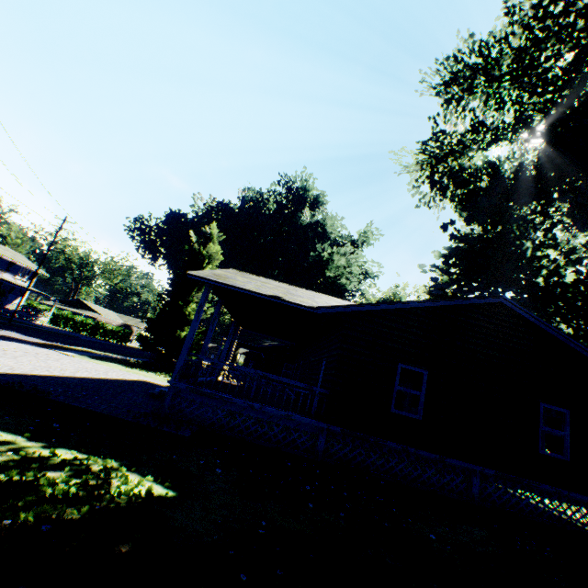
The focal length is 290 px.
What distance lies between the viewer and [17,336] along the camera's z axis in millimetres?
19922

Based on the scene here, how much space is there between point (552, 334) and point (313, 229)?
152 ft

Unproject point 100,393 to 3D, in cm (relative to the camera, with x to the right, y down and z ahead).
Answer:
(-650, 335, 988)

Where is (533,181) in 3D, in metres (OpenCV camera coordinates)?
(11.37, -5.34, 13.96)

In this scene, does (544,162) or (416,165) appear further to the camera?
(416,165)

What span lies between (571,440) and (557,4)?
22201 millimetres

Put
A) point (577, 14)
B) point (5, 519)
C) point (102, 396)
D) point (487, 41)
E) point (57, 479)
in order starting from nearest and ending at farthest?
point (5, 519) → point (57, 479) → point (102, 396) → point (577, 14) → point (487, 41)

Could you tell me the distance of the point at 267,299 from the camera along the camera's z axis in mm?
9711

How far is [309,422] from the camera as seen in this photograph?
9195 millimetres

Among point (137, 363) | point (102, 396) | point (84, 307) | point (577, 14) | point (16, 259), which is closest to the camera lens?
point (102, 396)

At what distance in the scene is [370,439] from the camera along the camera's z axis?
9.20 m

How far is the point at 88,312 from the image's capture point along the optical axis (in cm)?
6494

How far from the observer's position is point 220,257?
27.2 metres

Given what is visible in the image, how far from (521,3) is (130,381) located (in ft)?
93.8

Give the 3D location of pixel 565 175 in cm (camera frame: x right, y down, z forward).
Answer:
(1418, -622, 1536)

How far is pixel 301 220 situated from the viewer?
193ft

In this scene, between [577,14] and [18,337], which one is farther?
[18,337]

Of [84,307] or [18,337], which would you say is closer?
[18,337]

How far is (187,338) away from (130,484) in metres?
5.62

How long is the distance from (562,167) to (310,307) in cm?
1348

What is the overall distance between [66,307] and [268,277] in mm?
50674

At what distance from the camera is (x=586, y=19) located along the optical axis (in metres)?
11.4

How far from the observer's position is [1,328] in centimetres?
2233
